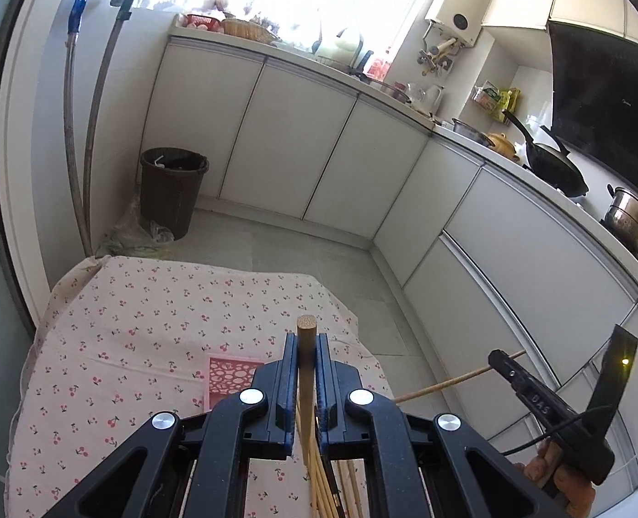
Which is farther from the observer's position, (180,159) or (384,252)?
(384,252)

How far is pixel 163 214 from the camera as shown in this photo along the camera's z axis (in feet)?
2.885

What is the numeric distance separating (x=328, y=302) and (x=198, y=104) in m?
0.911

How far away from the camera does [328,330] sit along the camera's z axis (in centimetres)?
55.1

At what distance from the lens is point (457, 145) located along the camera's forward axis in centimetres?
102.1

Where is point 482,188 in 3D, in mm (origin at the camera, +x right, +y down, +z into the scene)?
(595, -262, 880)

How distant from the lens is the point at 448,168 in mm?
1055

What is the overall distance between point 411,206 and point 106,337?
1248mm

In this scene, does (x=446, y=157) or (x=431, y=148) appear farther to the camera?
(x=431, y=148)

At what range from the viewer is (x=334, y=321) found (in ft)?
1.902

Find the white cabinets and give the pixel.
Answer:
(299, 140)

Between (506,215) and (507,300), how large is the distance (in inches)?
10.95

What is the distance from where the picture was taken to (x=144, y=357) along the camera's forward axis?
0.343m

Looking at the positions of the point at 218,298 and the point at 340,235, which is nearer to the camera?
the point at 218,298

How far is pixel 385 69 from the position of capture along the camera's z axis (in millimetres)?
1435

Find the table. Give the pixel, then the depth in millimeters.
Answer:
(135, 322), 377 millimeters

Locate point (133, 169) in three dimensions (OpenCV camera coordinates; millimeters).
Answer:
(-754, -379, 936)

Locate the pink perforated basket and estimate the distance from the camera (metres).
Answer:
(231, 375), 0.308 metres

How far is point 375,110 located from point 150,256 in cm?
105.5

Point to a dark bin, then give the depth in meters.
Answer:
[174, 190], 0.837 meters

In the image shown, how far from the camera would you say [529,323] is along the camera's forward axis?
626mm
